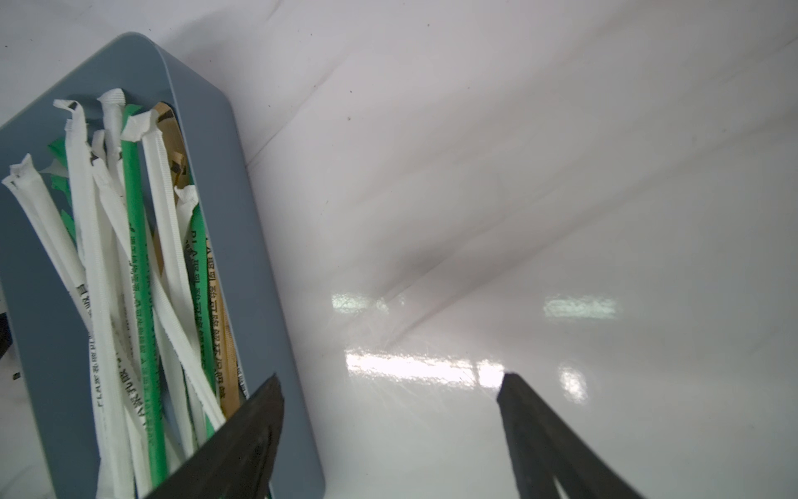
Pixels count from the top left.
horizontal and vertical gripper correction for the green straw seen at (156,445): 4.9 in left, 2.7 in down
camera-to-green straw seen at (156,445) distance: 5.8 in
